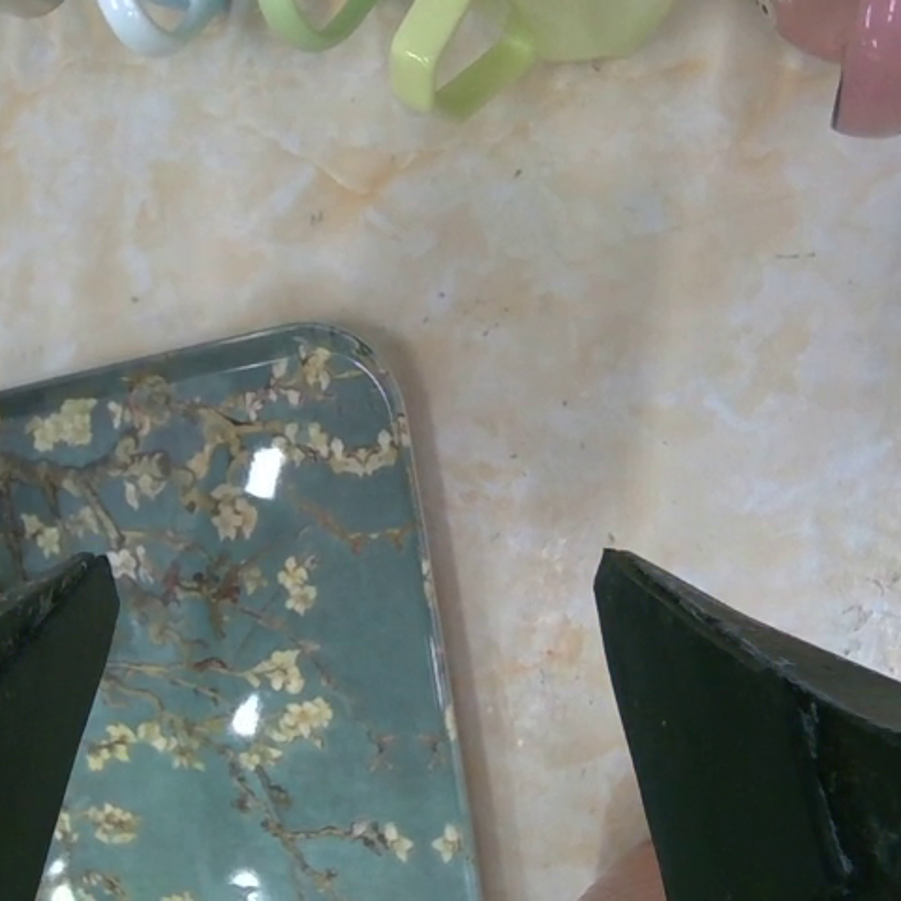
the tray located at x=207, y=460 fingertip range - 23.4cm
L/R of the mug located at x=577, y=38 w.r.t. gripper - right
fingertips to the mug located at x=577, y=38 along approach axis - 19.2cm
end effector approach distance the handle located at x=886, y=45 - 10.4cm
